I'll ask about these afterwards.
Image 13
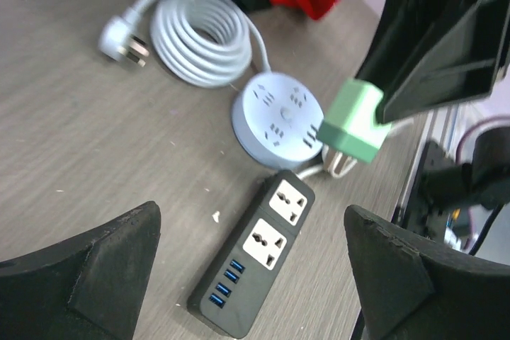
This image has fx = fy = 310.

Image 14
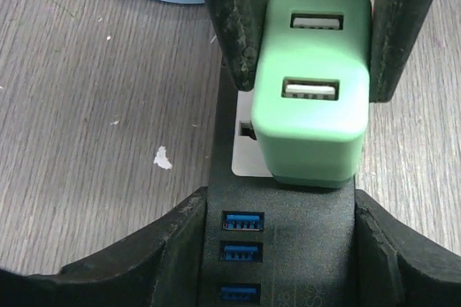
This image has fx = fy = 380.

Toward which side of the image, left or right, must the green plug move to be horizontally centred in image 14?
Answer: left
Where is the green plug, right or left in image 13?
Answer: right
